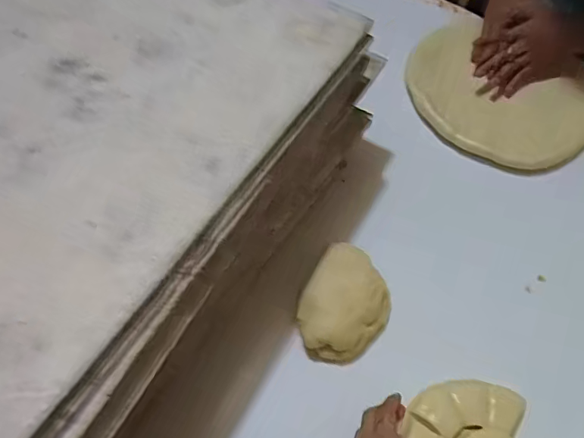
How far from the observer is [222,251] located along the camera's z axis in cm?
39.6

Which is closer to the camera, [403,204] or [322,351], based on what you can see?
[322,351]

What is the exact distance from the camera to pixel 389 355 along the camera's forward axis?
777mm

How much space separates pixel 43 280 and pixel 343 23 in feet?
1.204

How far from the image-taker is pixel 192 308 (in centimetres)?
37.9

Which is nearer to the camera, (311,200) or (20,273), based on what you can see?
(20,273)

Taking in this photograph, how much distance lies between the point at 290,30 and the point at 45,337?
0.360 m

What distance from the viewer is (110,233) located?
14.50 inches

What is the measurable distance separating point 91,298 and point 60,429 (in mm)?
86

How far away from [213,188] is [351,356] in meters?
0.286

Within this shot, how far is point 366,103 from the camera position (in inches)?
31.39

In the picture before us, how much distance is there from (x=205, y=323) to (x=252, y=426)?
0.271 metres

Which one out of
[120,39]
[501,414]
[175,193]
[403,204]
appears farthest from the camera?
[403,204]

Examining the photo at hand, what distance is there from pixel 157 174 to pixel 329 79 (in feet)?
0.619

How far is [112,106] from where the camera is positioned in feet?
1.413

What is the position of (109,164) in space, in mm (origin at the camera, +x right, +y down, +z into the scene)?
(-152, -46, 397)

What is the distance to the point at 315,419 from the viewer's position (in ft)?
2.384

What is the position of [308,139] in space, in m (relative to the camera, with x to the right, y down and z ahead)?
(0.016, -0.078, 0.468)

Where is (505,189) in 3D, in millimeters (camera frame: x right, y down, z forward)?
(353, -49, 790)

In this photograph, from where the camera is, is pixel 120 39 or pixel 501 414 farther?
pixel 501 414

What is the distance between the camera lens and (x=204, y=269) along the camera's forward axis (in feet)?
1.256

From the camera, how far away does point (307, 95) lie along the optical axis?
0.447 metres

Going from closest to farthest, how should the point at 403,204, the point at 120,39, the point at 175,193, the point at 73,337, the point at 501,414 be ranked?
1. the point at 73,337
2. the point at 175,193
3. the point at 120,39
4. the point at 501,414
5. the point at 403,204
